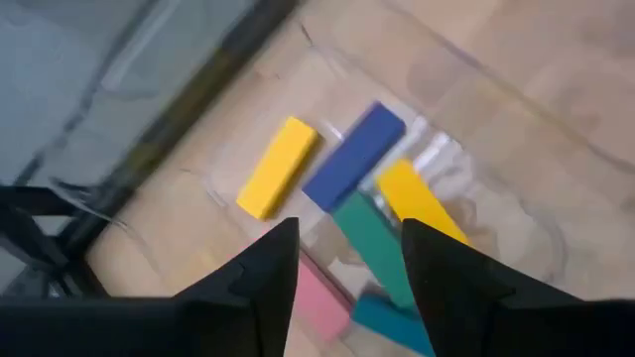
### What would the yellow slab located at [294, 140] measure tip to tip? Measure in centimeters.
7.1cm.

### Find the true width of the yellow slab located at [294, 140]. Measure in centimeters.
2.6cm.

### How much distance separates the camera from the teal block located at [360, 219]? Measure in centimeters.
19.9cm.

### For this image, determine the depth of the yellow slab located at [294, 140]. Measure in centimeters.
21.6cm.

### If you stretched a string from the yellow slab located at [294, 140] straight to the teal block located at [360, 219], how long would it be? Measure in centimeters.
6.9cm.

